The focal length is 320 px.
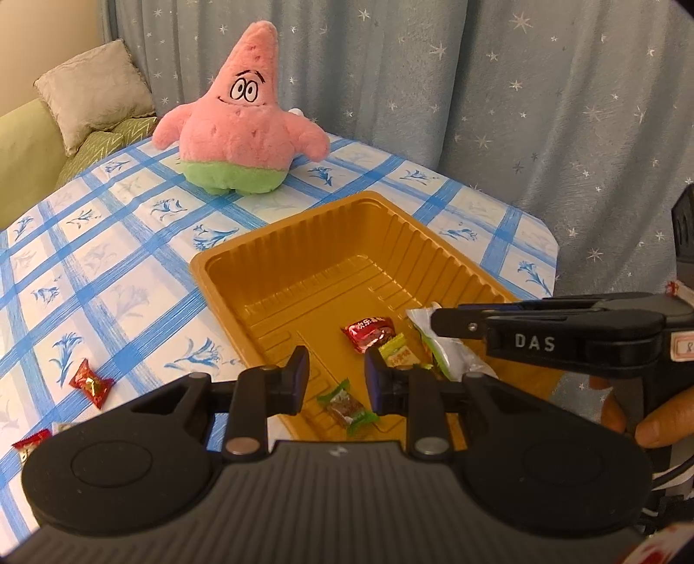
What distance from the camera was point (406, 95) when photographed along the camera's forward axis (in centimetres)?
50.2

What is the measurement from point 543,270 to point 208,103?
1.683 ft

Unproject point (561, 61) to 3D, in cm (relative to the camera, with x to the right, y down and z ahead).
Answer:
(37.4, -35.5, 35.1)

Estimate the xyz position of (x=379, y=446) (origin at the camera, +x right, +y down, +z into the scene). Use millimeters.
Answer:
(9, 36, 60)

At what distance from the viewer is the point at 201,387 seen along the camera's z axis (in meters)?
0.085

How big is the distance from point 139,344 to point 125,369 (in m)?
0.031

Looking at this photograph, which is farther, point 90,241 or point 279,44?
point 279,44

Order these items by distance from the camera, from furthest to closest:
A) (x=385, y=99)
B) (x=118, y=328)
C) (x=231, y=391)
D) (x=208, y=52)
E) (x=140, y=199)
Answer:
(x=208, y=52) → (x=385, y=99) → (x=140, y=199) → (x=118, y=328) → (x=231, y=391)

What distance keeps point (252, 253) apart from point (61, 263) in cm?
31.3

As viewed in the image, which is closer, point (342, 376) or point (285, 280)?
point (342, 376)

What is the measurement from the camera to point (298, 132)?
1.333 feet

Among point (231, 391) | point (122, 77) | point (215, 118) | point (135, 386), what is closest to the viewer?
point (231, 391)

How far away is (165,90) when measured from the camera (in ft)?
3.194

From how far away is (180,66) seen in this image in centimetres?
88.6

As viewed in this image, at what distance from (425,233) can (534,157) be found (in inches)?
14.26

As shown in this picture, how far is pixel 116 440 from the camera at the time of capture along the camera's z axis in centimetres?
5.2

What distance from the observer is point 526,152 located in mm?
495

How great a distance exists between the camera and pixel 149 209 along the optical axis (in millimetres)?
416

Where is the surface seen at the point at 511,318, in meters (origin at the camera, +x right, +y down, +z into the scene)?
(0.078, 0.020, 0.129)

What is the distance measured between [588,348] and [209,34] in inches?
41.64

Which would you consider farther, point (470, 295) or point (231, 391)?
point (470, 295)

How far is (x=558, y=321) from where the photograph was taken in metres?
0.106

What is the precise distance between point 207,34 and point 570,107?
938 mm
